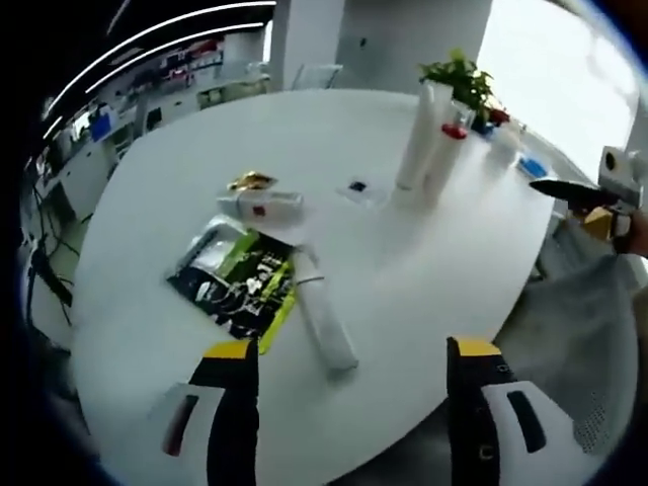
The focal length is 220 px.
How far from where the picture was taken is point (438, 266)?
0.249 m

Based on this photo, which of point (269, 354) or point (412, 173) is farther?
point (412, 173)

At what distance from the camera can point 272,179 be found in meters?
0.324

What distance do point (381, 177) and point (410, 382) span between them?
12.46 inches

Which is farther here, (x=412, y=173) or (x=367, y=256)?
(x=412, y=173)

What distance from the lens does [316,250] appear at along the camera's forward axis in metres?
0.244

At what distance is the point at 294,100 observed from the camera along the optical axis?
0.701 m

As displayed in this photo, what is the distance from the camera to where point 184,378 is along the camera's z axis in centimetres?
13.1

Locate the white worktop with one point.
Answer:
(152, 334)

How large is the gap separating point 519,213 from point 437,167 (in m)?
0.293

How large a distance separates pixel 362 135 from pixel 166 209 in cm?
46.5

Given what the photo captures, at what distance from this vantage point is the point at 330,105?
67.1 cm

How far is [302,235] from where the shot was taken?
0.839 feet

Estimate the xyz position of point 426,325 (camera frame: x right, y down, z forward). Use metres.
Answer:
(0.084, 0.078, 0.199)

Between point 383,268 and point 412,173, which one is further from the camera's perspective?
point 412,173

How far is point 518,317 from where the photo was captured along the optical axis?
0.209 m

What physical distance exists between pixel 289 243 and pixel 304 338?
113mm

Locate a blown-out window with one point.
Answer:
(547,61)

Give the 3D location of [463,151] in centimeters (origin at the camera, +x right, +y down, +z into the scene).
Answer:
(37.2, -30.8, 55.1)
